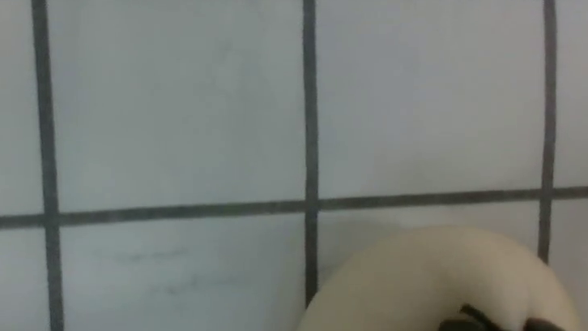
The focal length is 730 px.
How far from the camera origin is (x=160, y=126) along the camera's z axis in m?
0.13

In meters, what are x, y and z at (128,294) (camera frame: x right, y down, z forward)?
(-0.030, 0.023, 0.129)

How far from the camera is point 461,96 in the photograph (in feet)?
0.48

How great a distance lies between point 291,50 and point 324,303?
0.153 feet

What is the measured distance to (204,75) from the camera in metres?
0.13

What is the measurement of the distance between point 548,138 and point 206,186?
2.73 inches

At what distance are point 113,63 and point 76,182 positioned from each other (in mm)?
22

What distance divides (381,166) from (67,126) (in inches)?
2.33

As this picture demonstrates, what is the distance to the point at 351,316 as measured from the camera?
13.0cm

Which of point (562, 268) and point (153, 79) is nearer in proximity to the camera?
point (153, 79)

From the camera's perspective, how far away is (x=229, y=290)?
13.5 centimetres

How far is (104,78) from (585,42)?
9.4 centimetres

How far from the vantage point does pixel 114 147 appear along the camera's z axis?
0.13m

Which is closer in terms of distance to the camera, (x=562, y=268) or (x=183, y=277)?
(x=183, y=277)

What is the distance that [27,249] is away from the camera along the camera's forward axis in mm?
124

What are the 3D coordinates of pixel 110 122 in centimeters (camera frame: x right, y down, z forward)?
(-3.2, -0.8, 12.7)

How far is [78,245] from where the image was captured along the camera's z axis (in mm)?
126

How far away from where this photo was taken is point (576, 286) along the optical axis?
0.16m

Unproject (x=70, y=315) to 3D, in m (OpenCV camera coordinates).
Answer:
(-0.040, 0.027, 0.126)

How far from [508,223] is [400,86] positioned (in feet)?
0.12

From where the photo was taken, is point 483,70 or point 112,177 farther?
point 483,70
